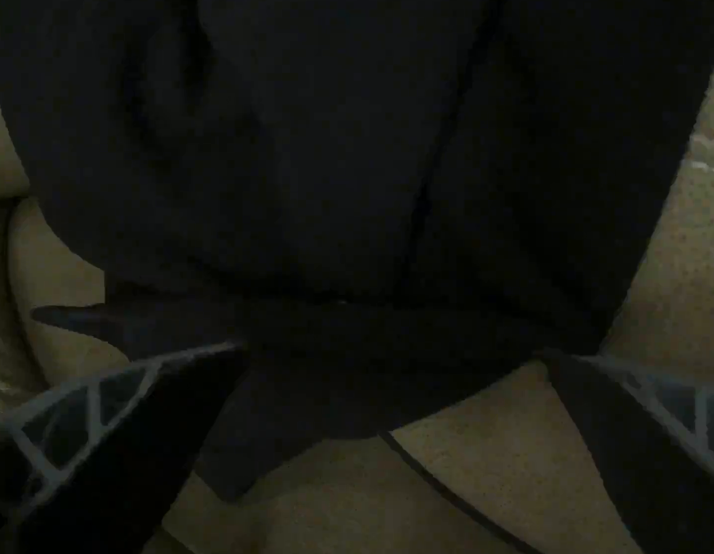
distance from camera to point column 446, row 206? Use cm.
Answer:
About 10.6 cm.
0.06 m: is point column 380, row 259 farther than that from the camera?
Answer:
Yes.
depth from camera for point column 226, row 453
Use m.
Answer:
About 0.178 m.
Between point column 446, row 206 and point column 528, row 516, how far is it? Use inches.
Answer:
About 4.5 in.
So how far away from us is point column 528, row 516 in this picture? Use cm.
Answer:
About 15.8 cm.
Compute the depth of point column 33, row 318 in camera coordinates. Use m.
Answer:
About 0.281 m.
